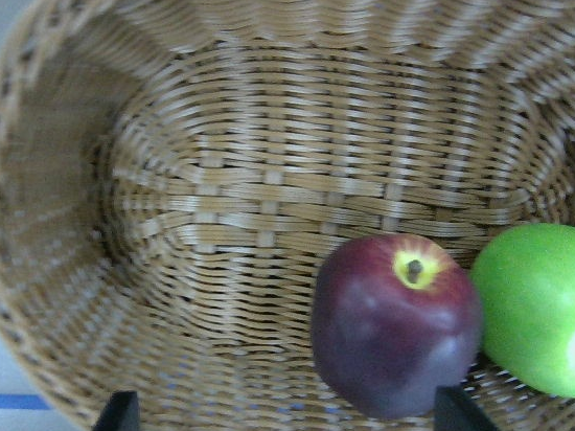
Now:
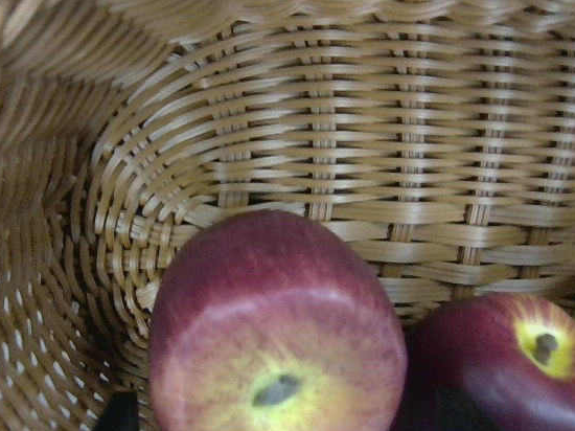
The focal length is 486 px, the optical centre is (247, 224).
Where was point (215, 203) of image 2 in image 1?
[199, 164]
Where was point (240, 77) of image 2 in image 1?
[219, 78]
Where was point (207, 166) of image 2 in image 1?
[194, 137]
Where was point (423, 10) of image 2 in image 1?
[345, 41]
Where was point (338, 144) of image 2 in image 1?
[287, 130]
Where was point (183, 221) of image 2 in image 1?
[175, 175]
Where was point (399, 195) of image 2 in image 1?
[332, 171]
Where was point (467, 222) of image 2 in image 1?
[385, 197]
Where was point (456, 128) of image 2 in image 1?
[373, 125]
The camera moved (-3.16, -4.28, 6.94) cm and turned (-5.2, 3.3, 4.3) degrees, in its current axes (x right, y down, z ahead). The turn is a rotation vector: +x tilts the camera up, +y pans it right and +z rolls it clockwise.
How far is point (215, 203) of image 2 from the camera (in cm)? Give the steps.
Same point in image 1: (199, 164)
Lens distortion: small
With the camera's turn undone = (199, 164) rotated by (5.2, -3.3, -4.3) degrees = (163, 123)
Parallax in y = 123 - 203 = -80 px
Pixels from centre = 123 - 224 = -101 px
Depth = (focal length × move down - pixels from centre × move ahead) / parallax = (486 × (-4.28) - (-101) × 6.94) / (-80) = (-2080.08 - (-700.94)) / (-80) = -1379.14 / (-80) = 17.2 cm
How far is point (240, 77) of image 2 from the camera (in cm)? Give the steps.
Same point in image 1: (219, 78)
Lens distortion: small
With the camera's turn undone = (219, 78) rotated by (5.2, -3.3, -4.3) degrees = (176, 31)
Parallax in x = 176 - 240 = -64 px
Pixels from centre = 176 - 247 = -71 px
Depth = (focal length × move right - pixels from centre × move ahead) / parallax = (486 × (-3.16) - (-71) × 6.94) / (-64) = (-1535.76 - (-492.74)) / (-64) = -1043.02 / (-64) = 16.3 cm
